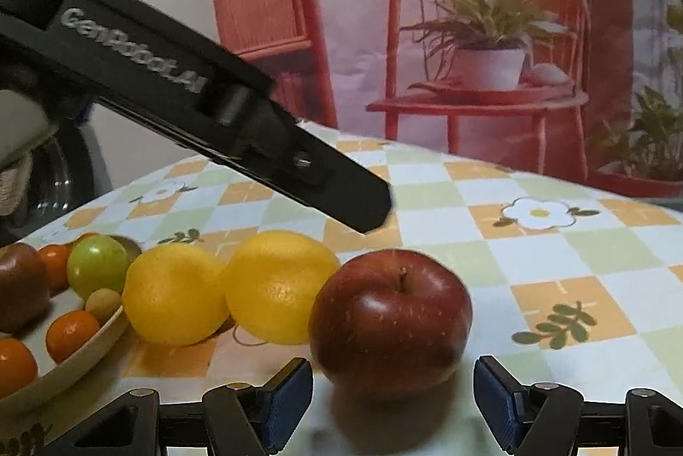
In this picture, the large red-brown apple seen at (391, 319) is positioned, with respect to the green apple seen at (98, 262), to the right.
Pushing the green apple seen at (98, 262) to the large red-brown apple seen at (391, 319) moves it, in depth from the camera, closer
